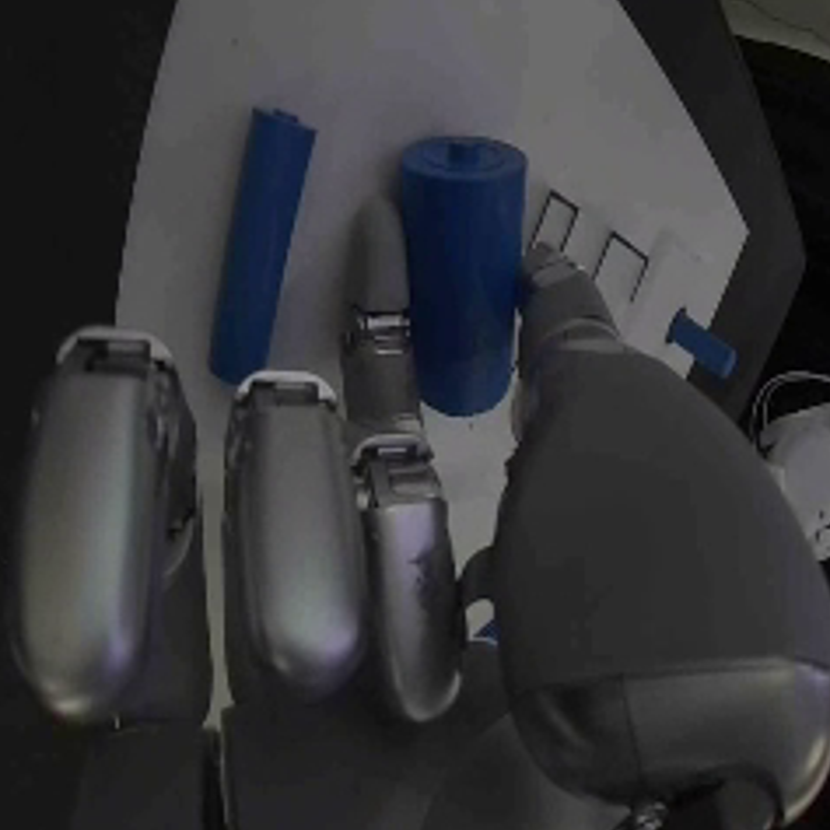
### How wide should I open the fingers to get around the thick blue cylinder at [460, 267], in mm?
29 millimetres.

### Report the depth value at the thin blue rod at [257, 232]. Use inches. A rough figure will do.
4 inches.

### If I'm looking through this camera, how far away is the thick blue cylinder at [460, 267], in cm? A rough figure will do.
12 centimetres.

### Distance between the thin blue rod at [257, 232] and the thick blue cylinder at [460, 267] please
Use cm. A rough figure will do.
5 centimetres.

